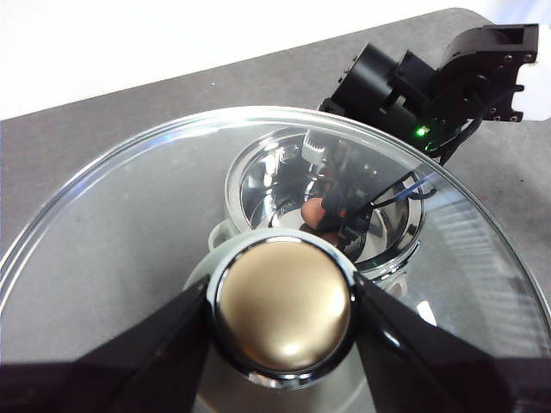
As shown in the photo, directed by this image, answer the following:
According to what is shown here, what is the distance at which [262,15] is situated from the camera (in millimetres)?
834

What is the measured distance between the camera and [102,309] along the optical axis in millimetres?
507

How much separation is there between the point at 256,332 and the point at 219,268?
0.021m

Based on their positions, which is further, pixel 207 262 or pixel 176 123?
pixel 176 123

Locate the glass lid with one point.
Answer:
(113,233)

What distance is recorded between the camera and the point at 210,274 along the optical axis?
0.122 meters

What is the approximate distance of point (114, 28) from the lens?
2.326 ft

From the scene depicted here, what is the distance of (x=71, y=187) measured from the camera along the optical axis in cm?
17.9

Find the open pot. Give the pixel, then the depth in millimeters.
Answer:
(392, 259), 420 millimeters

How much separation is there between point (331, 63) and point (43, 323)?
74.8 centimetres

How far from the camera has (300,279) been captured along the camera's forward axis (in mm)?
108

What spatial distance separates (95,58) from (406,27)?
763 millimetres

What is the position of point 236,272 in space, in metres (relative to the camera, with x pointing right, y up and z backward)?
(-0.013, -0.018, -0.109)

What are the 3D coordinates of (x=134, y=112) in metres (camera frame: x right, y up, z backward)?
(-0.286, 0.184, -0.763)

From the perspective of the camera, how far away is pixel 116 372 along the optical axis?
0.069 metres

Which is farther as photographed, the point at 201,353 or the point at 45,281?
the point at 45,281

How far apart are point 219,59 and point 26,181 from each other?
455mm

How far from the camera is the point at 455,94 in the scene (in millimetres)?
295

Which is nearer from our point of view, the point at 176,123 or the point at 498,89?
the point at 176,123
